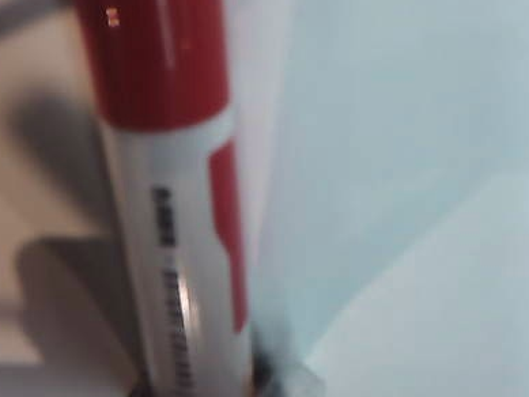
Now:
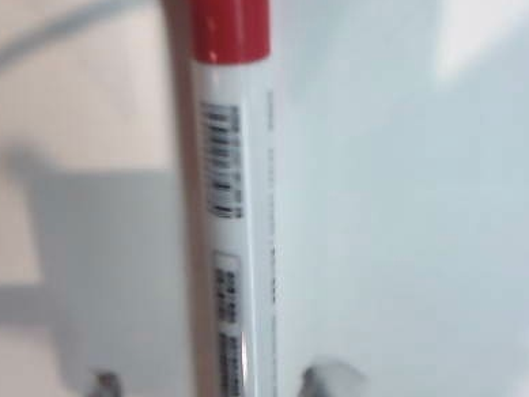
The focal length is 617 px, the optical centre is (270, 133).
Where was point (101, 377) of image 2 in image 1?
on the gripper
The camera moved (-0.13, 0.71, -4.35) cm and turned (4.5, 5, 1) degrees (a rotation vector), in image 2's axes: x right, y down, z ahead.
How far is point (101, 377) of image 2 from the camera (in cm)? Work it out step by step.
Same point in image 1: it moves with the camera, so can't triangulate
Depth by eye ≈ 9.1 cm
